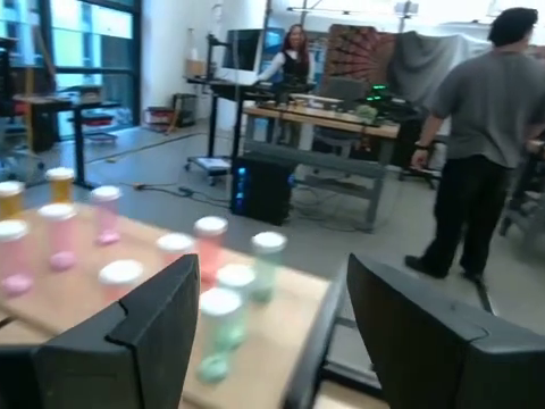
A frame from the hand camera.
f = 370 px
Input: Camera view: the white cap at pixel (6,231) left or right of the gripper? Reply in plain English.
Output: Relative to my fingers, the white cap at pixel (6,231) is on my left.
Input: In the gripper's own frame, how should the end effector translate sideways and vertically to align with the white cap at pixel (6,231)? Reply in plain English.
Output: To line the gripper up with the white cap at pixel (6,231) in its own frame, it should move 20.5 centimetres to the left and 7.0 centimetres down.
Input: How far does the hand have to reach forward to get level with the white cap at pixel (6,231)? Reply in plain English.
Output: Ignoring sideways offset, the white cap at pixel (6,231) is ahead of the fingertips along the gripper's axis by 17.5 centimetres.
